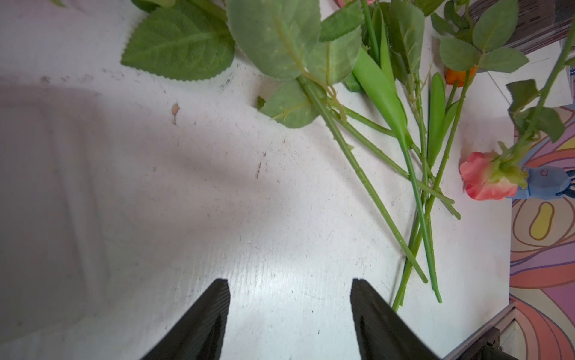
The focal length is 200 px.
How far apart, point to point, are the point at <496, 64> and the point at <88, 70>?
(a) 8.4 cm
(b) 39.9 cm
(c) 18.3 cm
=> b
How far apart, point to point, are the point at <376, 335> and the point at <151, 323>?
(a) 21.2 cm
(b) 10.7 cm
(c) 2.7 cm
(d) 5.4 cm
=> b
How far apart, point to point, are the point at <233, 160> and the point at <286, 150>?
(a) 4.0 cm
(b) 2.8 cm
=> a
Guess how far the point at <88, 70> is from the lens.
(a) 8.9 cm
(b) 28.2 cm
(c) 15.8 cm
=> a
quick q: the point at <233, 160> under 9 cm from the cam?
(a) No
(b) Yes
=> a
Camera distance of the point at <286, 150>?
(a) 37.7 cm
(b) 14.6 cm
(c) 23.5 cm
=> b
